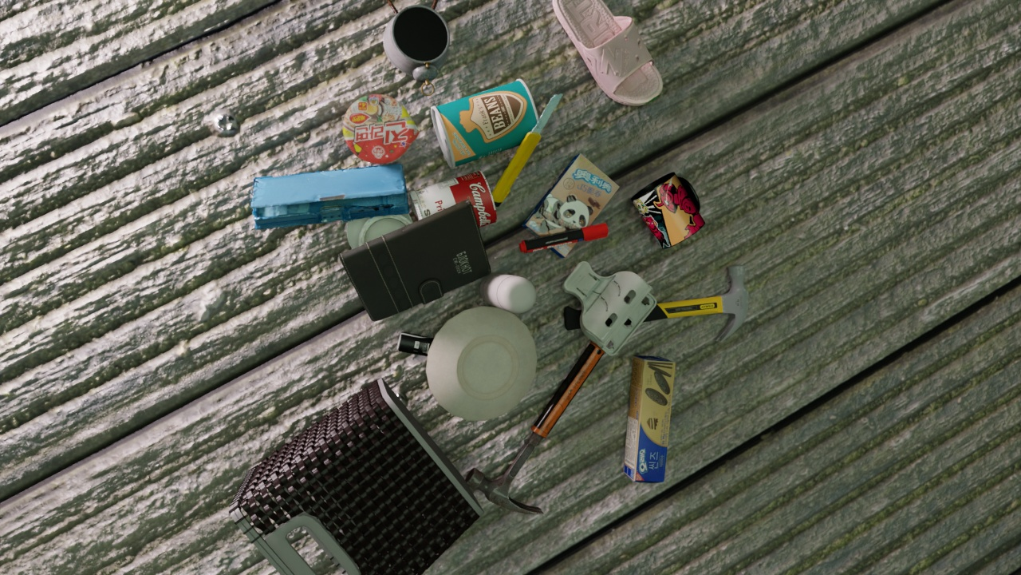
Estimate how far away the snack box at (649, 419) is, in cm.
122.9
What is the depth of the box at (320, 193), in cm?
111.0
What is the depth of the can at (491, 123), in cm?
114.1
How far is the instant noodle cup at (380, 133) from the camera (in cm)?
110.9
